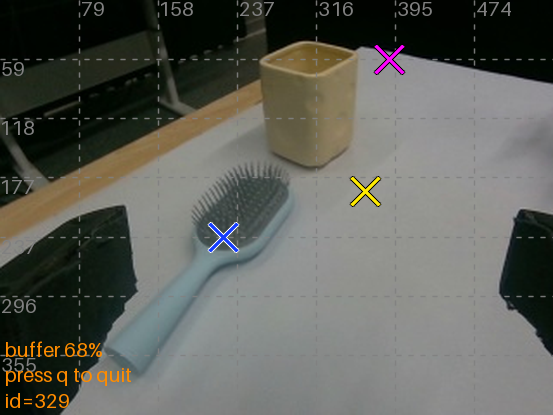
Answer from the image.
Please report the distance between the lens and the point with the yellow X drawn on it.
0.391 m
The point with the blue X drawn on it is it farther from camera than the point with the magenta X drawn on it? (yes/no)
no
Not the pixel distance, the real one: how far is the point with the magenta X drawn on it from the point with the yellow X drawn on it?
0.373 m
